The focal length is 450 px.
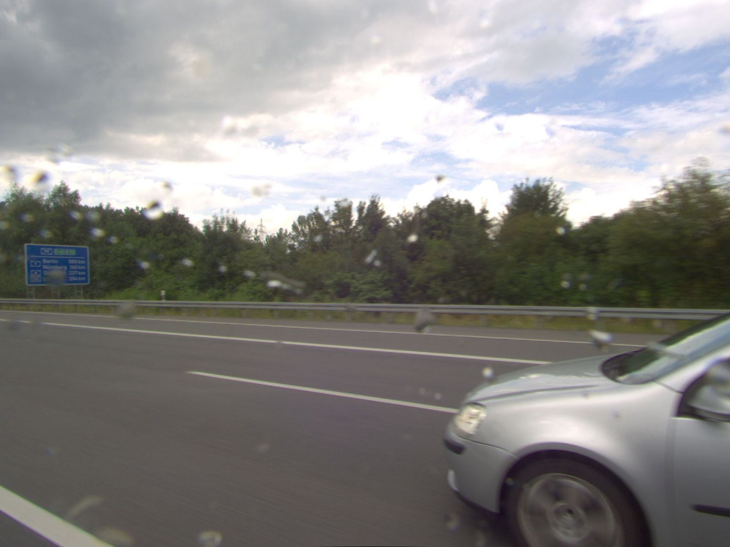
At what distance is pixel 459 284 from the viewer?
91.3ft

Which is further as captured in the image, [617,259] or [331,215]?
[331,215]

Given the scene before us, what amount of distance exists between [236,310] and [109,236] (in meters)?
34.7

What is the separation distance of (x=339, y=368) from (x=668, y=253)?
21.0 meters

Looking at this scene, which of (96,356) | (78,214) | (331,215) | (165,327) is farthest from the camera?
(78,214)

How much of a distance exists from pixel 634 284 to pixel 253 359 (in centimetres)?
2147

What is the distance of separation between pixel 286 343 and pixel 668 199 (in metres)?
20.4

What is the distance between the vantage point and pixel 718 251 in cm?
2111

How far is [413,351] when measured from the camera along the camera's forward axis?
10.3 metres

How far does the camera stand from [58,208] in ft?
201

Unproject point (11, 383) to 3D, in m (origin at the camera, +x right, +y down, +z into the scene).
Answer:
(-5.73, 1.71, 7.29)

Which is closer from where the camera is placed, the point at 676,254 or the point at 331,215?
the point at 676,254

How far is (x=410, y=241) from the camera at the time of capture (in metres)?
33.7

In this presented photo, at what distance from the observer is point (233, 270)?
126 feet

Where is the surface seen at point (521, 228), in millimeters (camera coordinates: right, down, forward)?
(9336, -2600, 26726)

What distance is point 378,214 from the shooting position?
153 feet

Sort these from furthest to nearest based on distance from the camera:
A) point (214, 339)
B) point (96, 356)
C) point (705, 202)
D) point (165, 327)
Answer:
point (705, 202) > point (165, 327) > point (214, 339) > point (96, 356)

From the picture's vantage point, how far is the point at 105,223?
201 ft

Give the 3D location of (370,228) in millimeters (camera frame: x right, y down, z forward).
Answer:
(540, -4471, 46541)

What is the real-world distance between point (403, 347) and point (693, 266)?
18186mm

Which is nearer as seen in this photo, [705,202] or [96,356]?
[96,356]

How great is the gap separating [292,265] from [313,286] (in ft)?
19.5

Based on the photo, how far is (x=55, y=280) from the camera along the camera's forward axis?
3539 cm
